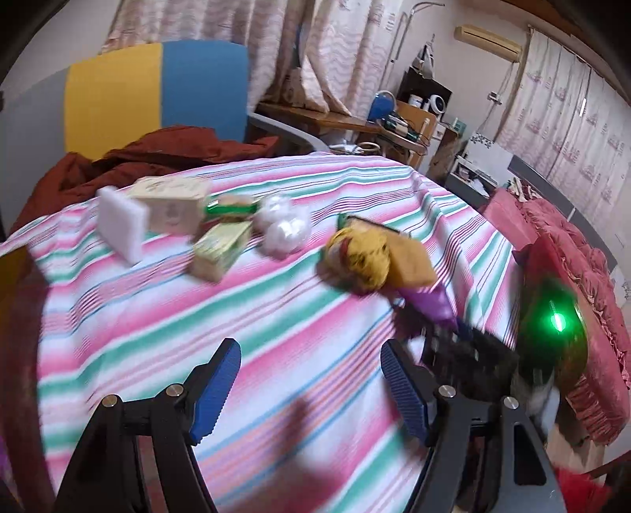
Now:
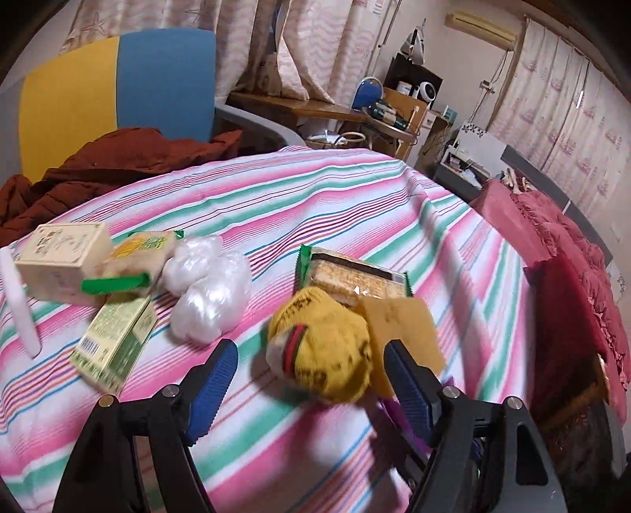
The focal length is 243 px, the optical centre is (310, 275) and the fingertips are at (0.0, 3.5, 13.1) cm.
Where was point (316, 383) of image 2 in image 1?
[359, 263]
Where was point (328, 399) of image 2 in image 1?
[364, 283]
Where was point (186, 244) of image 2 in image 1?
[271, 198]
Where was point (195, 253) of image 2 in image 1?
[279, 202]
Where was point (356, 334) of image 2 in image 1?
[382, 239]
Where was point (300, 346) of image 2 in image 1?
[350, 244]
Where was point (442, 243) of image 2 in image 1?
[437, 220]
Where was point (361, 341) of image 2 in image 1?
[384, 243]
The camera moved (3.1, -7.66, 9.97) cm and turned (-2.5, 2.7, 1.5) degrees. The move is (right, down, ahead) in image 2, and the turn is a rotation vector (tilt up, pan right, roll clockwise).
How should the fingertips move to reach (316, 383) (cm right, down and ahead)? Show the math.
Same point in image 1: (359, 263)
Lens distortion: small
Without the rotation = (359, 263) rotated by (2.5, -2.7, -1.5) degrees = (347, 251)
Parallax in y = 251 - 383 = -132 px
Pixels from centre = 251 - 275 = -24 px
Depth = (focal length * move down - pixels from centre * move ahead) / parallax = (243 * (-7.66) - (-24) * 9.97) / (-132) = (-1861.38 - (-239.28)) / (-132) = -1622.1 / (-132) = 12.3 cm
Right of the camera ~ 0.3 cm
Down from the camera ~ 5.9 cm
Offset = (right, down, depth) - fingertips = (0.3, 5.9, 12.3) - (0.0, 3.5, 13.1) = (0.3, 2.4, -0.8) cm
Would closing now pinch that exact spot? no
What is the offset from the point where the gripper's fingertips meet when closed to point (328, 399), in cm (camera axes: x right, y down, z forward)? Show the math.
Same point in image 1: (364, 283)
Lens distortion: too large to triangulate
Depth by eye ~ 12.5 cm
Right of the camera ~ 1.0 cm
Down from the camera ~ 7.1 cm
Offset = (right, down, depth) - fingertips = (1.0, 7.1, 12.5) - (0.0, 3.5, 13.1) = (1.0, 3.6, -0.6) cm
Would closing now pinch that exact spot? no
